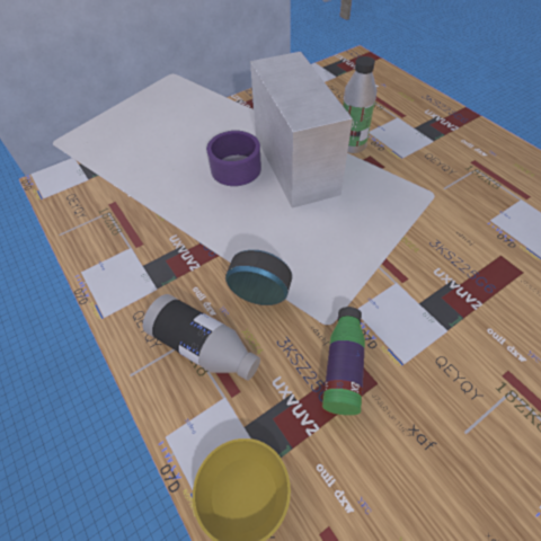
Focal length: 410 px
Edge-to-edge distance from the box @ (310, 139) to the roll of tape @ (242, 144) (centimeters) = 1.4
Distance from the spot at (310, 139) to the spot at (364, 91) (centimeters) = 16.5
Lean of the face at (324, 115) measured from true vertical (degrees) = 90
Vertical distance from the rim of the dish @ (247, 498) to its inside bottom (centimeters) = 3.0
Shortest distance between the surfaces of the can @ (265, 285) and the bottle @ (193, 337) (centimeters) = 4.9
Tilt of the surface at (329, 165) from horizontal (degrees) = 90
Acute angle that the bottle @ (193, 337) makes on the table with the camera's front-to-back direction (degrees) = 56
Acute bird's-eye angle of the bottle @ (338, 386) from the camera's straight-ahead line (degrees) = 13
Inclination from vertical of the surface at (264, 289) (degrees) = 0
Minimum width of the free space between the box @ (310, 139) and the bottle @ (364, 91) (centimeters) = 5.0
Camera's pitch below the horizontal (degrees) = 54
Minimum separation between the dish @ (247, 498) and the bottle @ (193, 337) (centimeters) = 6.6
